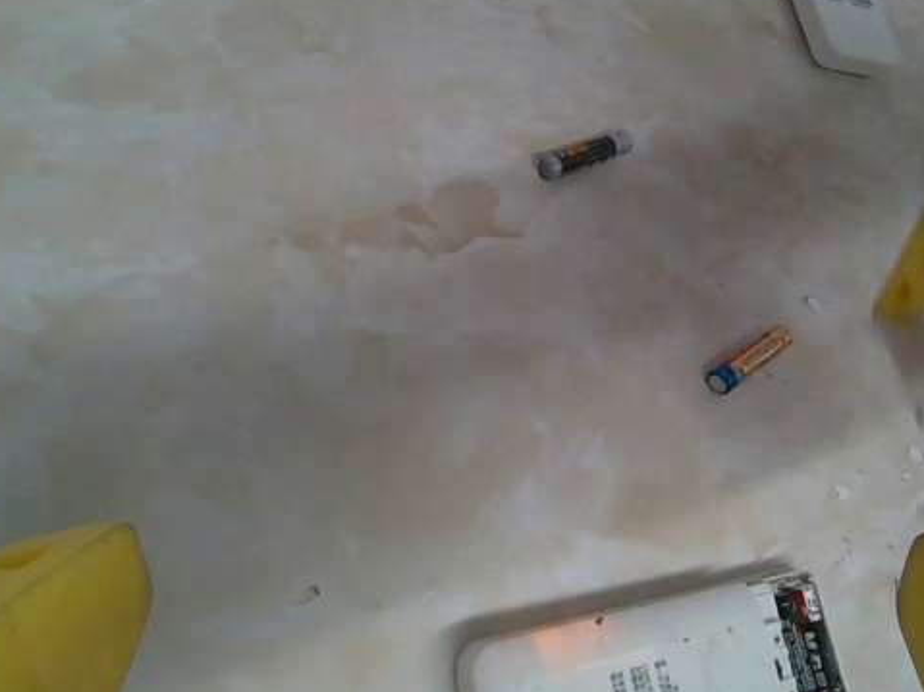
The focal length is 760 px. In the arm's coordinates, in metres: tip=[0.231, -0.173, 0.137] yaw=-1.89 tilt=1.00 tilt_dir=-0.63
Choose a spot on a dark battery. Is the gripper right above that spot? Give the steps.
Dark battery: pixel (807, 638)
Where the gripper would land: (312, 622)
Error right in the picture ≈ 0.151 m
Error up in the picture ≈ -0.001 m
Picture right, in the arm's axes = (cos(yaw), sin(yaw)) = (cos(-1.89), sin(-1.89)) = (-0.314, -0.949)
Picture up, in the arm's axes = (-sin(yaw), cos(yaw)) = (0.949, -0.314)
Move = error right × picture right + error up × picture up = 0.151 × (-0.314, -0.949) + (-0.001) × (0.949, -0.314) = (-0.048, -0.143) m
Target = tip + move = (0.231, -0.173) + (-0.048, -0.143) = (0.183, -0.316) m
Distance to move = √((-0.048)² + (-0.143)²) = 0.151 m
Lined up (within 0.02 m)? 0.151 ≥ 0.02, so no
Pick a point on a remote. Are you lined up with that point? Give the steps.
Remote: pixel (842, 12)
Where the gripper would land: (312, 622)
Error right in the picture ≈ 0.226 m
Error up in the picture ≈ 0.296 m
Picture right, in the arm's axes = (cos(yaw), sin(yaw)) = (cos(-1.89), sin(-1.89)) = (-0.314, -0.949)
Picture up, in the arm's axes = (-sin(yaw), cos(yaw)) = (0.949, -0.314)
Move = error right × picture right + error up × picture up = 0.226 × (-0.314, -0.949) + 0.296 × (0.949, -0.314) = (0.210, -0.307) m
Target = tip + move = (0.231, -0.173) + (0.210, -0.307) = (0.441, -0.480) m
Distance to move = √(0.210² + (-0.307)²) = 0.372 m
Lined up (within 0.02 m)? 0.372 ≥ 0.02, so no
